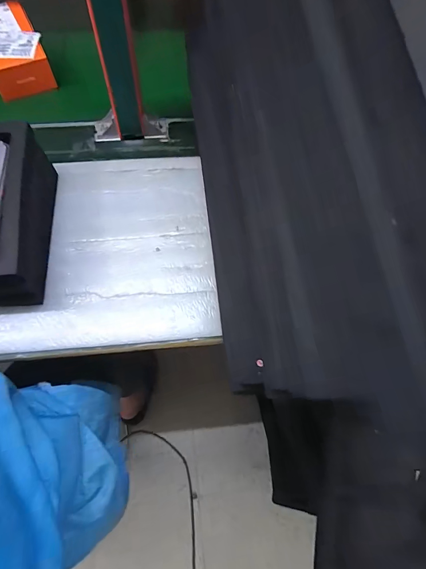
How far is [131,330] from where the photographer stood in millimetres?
440

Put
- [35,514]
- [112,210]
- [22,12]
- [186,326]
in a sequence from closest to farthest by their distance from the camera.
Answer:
[35,514]
[186,326]
[112,210]
[22,12]

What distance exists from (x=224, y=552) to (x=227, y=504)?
0.118m

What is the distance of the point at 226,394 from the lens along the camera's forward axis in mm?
1083

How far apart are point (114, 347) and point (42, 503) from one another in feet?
0.621

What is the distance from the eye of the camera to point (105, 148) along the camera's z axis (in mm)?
543

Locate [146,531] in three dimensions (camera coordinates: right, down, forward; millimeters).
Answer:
(-191, 693, 884)

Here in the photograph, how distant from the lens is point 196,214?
507 millimetres

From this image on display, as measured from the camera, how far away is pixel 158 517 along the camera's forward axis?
906mm

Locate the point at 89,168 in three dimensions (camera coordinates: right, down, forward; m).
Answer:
(-0.206, -0.192, 0.519)

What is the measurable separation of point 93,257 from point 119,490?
428 millimetres

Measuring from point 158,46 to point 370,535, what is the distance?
3.001 feet

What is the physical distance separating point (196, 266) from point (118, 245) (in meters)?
0.124

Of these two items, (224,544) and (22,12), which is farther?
(224,544)

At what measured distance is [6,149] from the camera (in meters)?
0.417

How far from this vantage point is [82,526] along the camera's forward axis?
477mm

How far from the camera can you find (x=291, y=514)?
0.985 m

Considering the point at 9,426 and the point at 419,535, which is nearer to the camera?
the point at 9,426

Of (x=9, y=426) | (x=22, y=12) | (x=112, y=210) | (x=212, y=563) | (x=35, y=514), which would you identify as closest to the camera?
(x=35, y=514)

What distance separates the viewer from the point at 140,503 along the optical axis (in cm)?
92.8

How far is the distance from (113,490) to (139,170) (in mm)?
544

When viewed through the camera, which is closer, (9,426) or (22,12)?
(9,426)

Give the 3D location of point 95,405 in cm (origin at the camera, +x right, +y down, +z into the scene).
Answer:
(-21.1, 21.3, 55.3)
